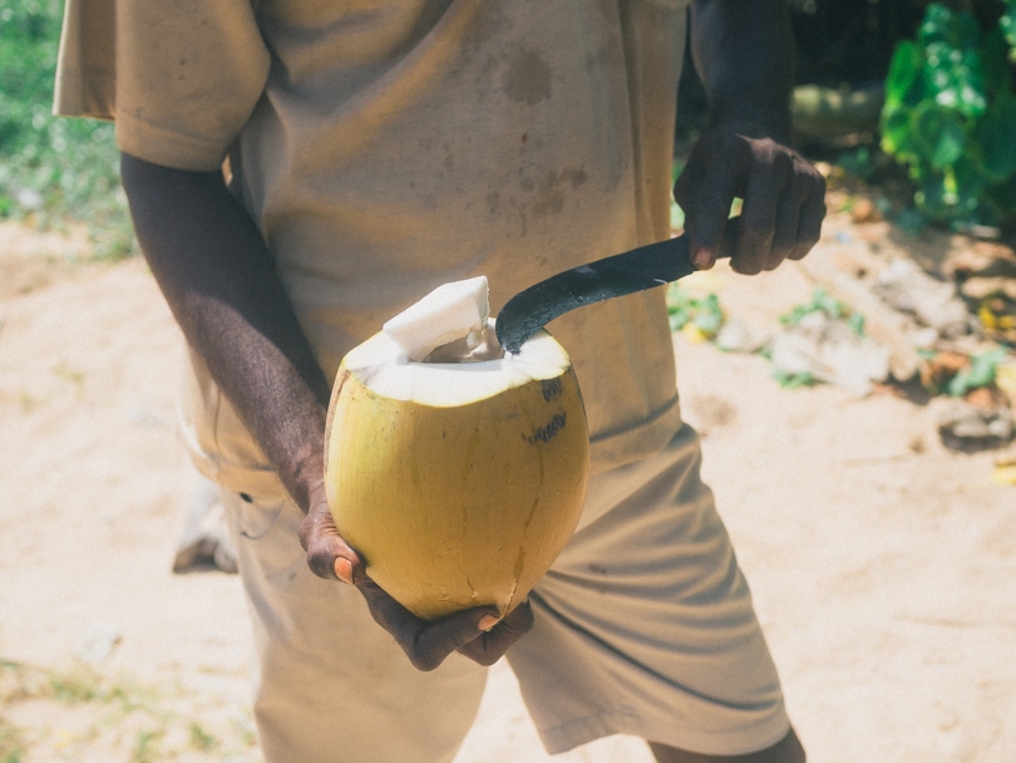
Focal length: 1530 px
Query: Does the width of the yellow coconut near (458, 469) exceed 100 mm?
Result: yes
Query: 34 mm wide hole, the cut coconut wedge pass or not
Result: no
